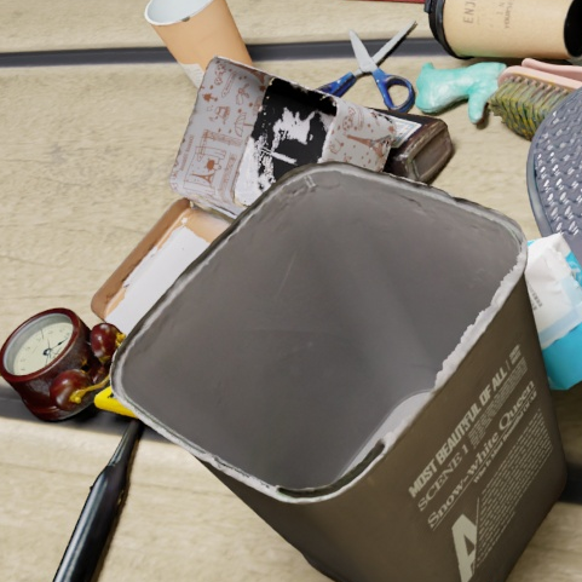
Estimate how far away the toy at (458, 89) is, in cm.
102.1
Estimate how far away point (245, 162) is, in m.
0.886
